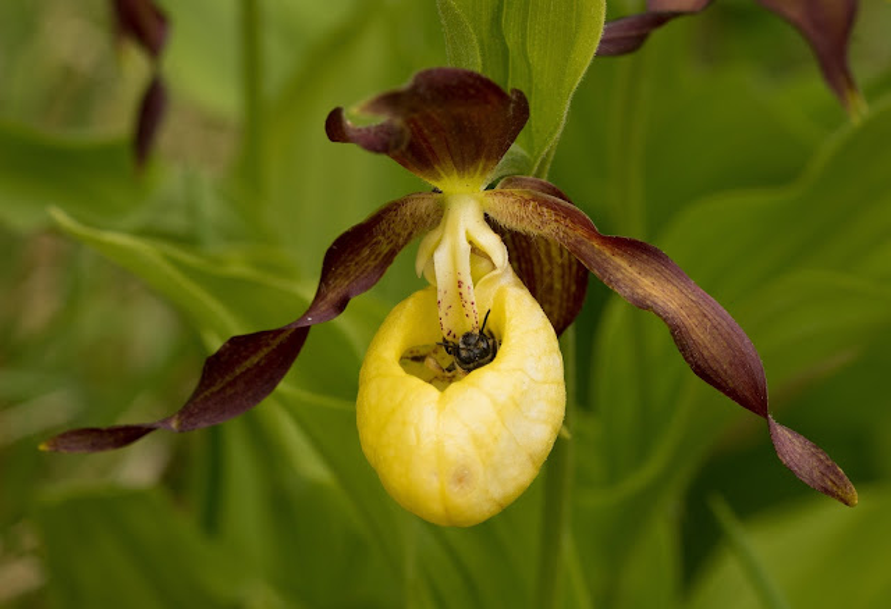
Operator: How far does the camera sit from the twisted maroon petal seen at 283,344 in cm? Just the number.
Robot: 19
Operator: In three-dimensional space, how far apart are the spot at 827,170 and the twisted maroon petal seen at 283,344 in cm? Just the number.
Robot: 10
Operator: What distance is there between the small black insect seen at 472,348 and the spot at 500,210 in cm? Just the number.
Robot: 2
